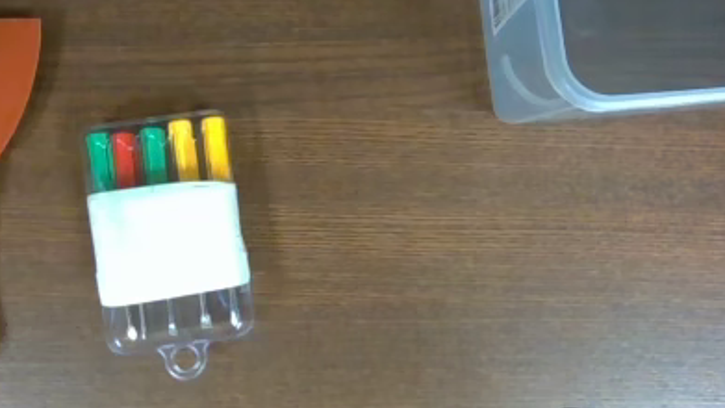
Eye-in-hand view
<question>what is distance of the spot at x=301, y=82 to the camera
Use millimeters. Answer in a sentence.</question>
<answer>The depth is 311mm.</answer>
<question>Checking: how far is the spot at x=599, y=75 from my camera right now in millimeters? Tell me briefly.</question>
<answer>329mm, roughly.</answer>
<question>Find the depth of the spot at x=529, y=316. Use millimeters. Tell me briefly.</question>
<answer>Approximately 319mm.</answer>
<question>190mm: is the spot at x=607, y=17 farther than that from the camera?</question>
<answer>yes</answer>
